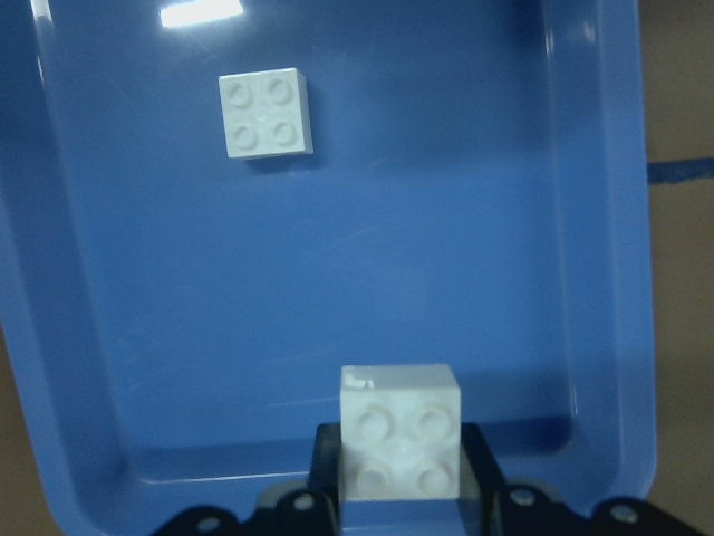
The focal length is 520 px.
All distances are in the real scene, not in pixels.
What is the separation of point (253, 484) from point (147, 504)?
52mm

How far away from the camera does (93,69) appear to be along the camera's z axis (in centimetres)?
23.0

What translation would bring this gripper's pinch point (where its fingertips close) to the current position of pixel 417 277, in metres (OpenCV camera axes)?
(0.014, -0.053, 0.072)

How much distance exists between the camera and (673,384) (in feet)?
0.757

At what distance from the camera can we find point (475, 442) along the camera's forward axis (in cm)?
14.2

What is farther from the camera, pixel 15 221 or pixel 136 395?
pixel 136 395

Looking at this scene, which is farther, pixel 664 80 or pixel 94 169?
pixel 94 169

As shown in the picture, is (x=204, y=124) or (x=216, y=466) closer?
(x=204, y=124)

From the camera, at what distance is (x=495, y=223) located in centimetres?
22.5

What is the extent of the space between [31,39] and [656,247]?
0.287 meters

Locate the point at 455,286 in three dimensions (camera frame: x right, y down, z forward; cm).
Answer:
(4.3, 0.8, 23.1)

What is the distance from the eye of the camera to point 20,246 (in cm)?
22.0

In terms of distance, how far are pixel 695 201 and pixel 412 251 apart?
0.395ft

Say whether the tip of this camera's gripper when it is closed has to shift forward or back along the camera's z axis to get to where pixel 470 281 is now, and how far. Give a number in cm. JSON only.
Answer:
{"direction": "forward", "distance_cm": 7.0}

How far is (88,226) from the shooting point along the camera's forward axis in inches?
9.54

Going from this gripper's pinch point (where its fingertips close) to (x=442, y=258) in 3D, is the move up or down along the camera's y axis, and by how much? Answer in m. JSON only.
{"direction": "up", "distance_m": 0.062}

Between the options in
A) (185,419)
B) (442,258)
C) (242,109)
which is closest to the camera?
(242,109)

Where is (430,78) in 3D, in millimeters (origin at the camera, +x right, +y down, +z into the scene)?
(30, -79, 218)

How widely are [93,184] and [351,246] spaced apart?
0.403 feet

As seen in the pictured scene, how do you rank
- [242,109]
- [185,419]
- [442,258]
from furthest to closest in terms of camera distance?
[185,419] > [442,258] > [242,109]

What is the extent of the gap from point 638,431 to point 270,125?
191mm

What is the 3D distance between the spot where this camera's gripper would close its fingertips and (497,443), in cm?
10.0

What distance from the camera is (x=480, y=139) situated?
0.220 metres

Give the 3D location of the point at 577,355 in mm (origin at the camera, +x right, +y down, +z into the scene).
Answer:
(95, 38, 227)

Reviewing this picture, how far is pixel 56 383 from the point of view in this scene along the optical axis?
231 millimetres

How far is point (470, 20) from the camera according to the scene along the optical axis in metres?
0.212

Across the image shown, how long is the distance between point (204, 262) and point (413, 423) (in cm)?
13.9
